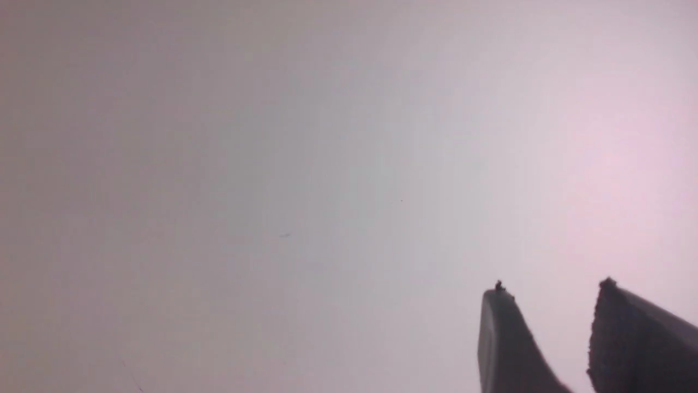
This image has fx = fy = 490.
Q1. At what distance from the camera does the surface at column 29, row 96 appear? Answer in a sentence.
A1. The z-distance from the camera to the surface at column 29, row 96 is 40.6 centimetres.

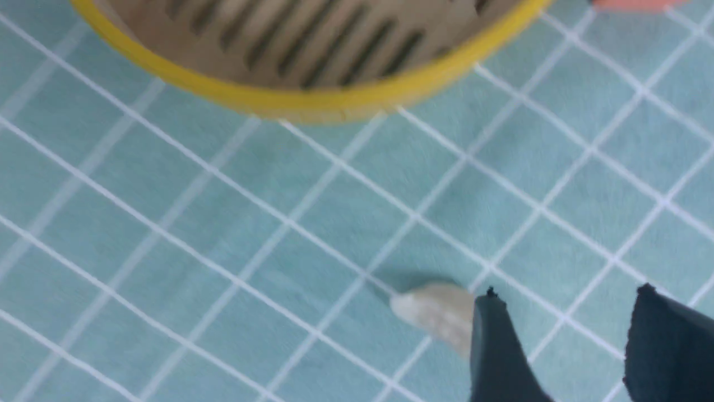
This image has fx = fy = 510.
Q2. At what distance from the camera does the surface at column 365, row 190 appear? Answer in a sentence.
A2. The z-distance from the camera to the surface at column 365, row 190 is 25.8 centimetres.

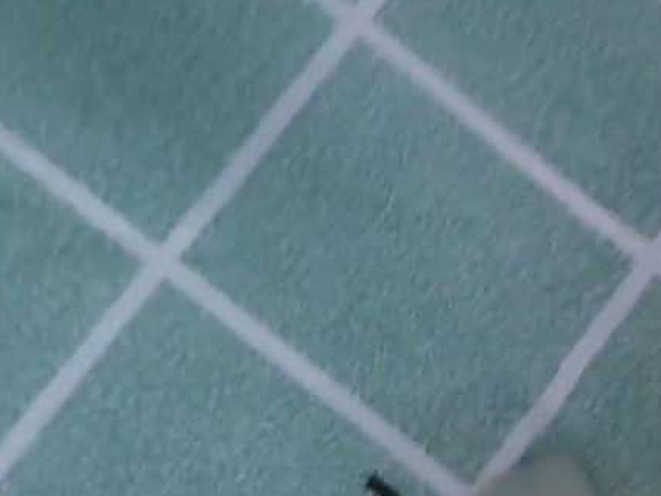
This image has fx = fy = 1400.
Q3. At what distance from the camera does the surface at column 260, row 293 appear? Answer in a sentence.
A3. The z-distance from the camera to the surface at column 260, row 293 is 18.2 centimetres.

